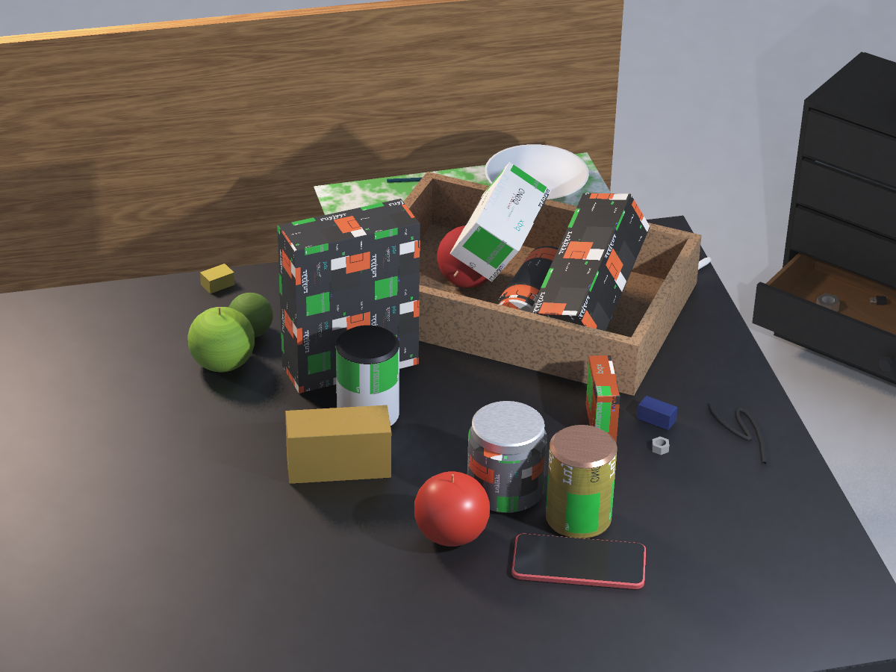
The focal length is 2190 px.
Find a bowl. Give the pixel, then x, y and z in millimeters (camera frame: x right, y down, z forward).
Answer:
(543,168), at (134, -233, 3044)

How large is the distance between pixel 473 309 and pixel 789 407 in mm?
400

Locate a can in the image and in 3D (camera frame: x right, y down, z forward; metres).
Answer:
(368, 369), at (-0.092, 0.038, 2.519)

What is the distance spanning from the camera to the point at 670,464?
254.3 centimetres

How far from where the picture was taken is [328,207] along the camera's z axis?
9.747ft

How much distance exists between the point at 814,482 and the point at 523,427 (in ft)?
1.17

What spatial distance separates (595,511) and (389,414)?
0.30 meters

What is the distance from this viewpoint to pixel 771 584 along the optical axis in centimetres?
238.1

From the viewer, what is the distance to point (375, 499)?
2.48 metres

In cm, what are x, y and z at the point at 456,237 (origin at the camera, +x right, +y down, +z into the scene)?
(1.1, -12.6, 277.6)

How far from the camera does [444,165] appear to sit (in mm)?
3259

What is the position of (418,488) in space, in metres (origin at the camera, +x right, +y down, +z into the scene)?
(-0.034, 0.175, 2.500)

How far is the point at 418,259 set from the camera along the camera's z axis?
8.513ft

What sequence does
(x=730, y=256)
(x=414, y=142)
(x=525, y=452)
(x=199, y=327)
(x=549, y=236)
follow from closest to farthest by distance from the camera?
(x=525, y=452)
(x=199, y=327)
(x=549, y=236)
(x=414, y=142)
(x=730, y=256)

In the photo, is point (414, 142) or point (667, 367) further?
point (414, 142)

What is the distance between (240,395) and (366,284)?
21.0 cm

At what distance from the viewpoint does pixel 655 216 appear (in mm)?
4639

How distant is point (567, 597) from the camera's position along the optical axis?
92.83 inches

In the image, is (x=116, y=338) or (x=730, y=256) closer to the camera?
(x=116, y=338)
